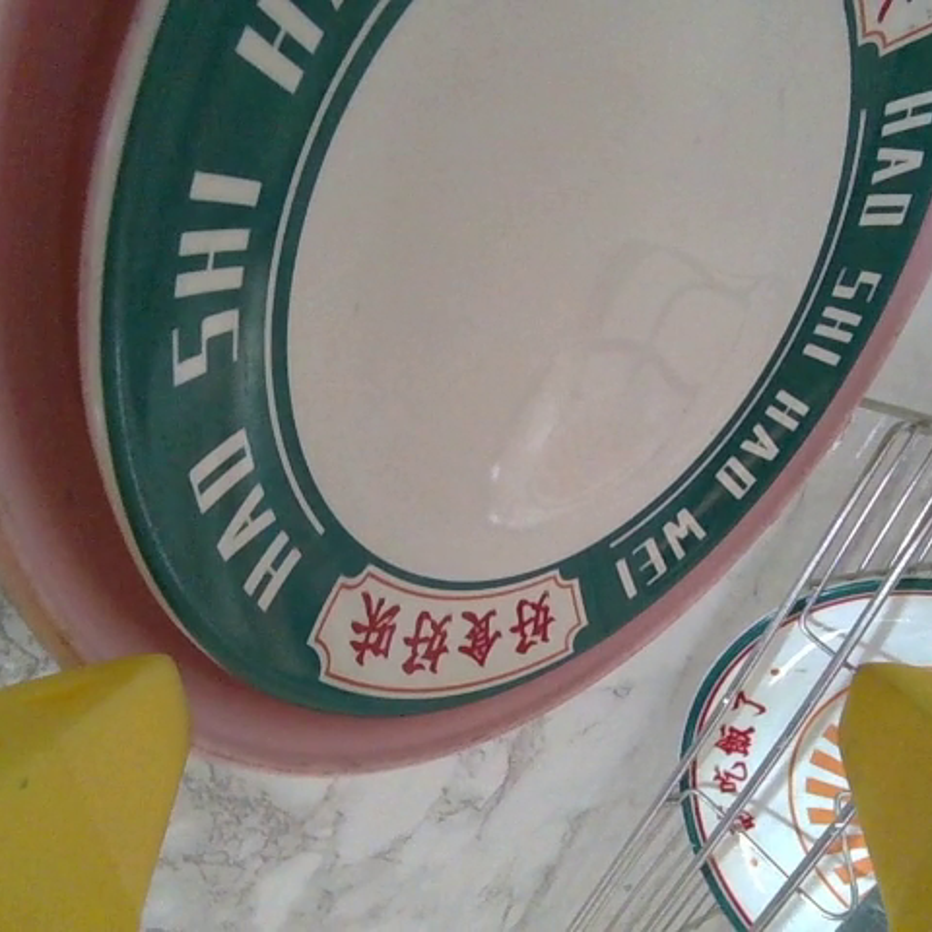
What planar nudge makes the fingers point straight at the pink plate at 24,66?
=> Jog 41 mm left and 71 mm up.
